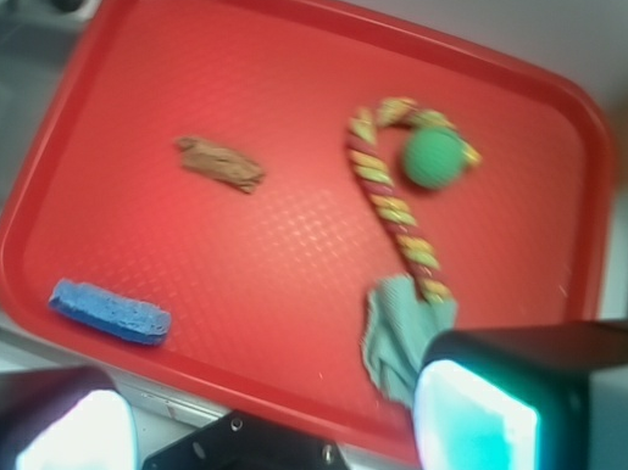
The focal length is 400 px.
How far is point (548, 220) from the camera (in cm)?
28.7
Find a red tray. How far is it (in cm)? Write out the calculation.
Pixel: (244, 62)
Edge pixels: (43, 122), (595, 306)
Apparent span = sqrt((595 - 43)^2 + (306 - 122)^2) = 582 px
Actual span ≈ 40.4 cm
Depth = focal length * actual span / apparent span = 400 * 40.4 / 582 = 27.8 cm
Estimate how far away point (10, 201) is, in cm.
26.4
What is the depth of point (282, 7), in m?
0.299
